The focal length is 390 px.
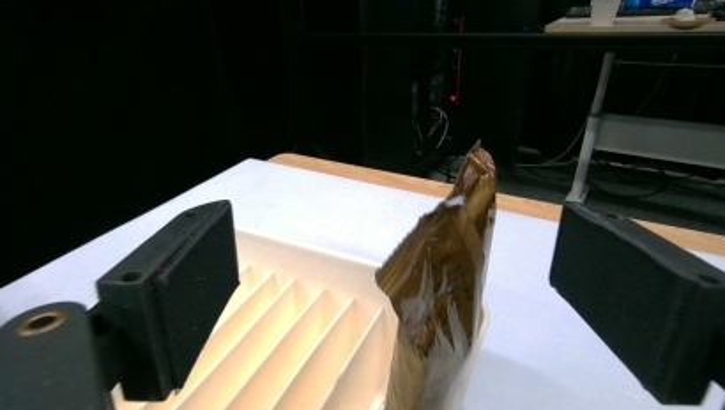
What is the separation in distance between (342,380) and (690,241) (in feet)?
1.307

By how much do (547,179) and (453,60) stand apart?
2.394 ft

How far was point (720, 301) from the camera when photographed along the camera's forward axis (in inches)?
2.39

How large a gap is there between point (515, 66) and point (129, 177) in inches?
58.22

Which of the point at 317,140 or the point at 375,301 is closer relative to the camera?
the point at 375,301

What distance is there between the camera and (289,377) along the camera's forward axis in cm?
23.1

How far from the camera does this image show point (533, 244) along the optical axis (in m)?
0.403

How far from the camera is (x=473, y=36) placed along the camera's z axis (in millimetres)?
1038

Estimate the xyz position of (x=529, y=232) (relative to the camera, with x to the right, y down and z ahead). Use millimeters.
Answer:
(183, 30, 421)

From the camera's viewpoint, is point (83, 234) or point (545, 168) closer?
point (83, 234)

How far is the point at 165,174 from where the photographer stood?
4.231 feet

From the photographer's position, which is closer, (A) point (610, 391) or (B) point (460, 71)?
(A) point (610, 391)

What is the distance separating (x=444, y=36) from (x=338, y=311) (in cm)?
101.8

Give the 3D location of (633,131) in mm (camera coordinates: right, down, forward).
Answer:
(1006, -272, 1419)

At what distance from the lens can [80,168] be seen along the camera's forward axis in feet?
3.521

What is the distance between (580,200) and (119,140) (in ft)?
5.561

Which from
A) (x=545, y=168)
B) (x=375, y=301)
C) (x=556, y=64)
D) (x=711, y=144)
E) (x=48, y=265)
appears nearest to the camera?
(x=375, y=301)

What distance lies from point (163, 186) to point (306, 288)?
3.936ft

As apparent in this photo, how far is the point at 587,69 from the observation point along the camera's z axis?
1618mm

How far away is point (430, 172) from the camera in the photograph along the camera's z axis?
73.98 inches

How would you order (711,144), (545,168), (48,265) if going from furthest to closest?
(545,168)
(711,144)
(48,265)

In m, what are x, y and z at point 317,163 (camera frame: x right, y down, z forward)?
(-0.078, -0.072, 0.665)

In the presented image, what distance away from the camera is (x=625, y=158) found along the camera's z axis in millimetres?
1777
